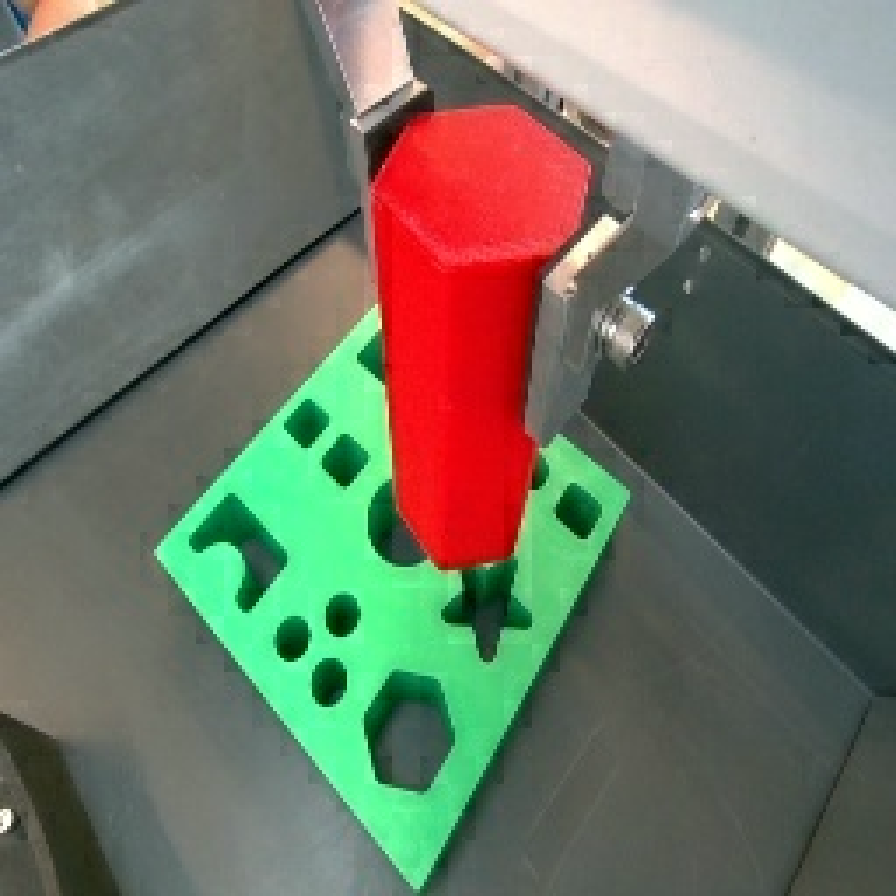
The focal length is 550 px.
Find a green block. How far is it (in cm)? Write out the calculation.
Location: (295, 558)
Edge pixels: (250, 448), (524, 692)
Size in pixels = √((524 − 250)² + (692 − 448)²) = 367 px
True size ≈ 22.3 cm
Distance = focal length × true size ÷ size in pixels = 550 × 22.3 ÷ 367 = 33.4 cm
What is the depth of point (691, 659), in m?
0.374
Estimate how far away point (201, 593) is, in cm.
34.2
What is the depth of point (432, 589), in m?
0.344
